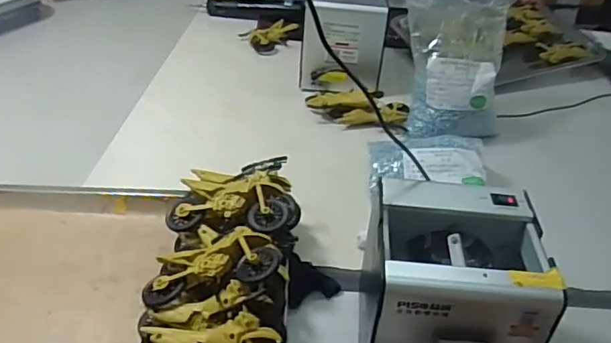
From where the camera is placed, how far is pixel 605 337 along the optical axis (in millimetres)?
479

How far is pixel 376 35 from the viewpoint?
30.77 inches

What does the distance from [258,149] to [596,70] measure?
0.717 metres

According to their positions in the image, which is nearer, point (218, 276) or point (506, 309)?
point (506, 309)

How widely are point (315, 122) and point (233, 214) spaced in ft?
0.990

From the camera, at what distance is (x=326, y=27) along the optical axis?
78.0cm

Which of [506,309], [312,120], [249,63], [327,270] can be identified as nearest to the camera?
[506,309]

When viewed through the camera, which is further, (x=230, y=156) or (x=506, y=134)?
(x=506, y=134)

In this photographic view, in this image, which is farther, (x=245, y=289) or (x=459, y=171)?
(x=459, y=171)

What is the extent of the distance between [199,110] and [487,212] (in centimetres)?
45.9

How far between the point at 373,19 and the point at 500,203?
0.432 metres

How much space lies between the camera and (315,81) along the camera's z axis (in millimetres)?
835

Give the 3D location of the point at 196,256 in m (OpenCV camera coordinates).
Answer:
(-0.095, 0.075, 0.471)

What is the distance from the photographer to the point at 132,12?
1131 millimetres

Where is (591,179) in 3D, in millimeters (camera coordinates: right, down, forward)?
(392, 12, 700)

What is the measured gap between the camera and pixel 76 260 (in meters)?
0.538

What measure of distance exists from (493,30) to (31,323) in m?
0.651

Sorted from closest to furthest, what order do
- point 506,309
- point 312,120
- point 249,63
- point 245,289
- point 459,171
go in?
point 506,309 < point 245,289 < point 459,171 < point 312,120 < point 249,63

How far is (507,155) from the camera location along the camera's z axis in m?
0.808

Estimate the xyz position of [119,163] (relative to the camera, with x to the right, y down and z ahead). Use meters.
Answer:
(-0.224, -0.010, 0.660)

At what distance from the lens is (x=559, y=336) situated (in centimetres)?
52.2

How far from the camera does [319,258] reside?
0.566m

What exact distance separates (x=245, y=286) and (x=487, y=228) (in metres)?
0.205
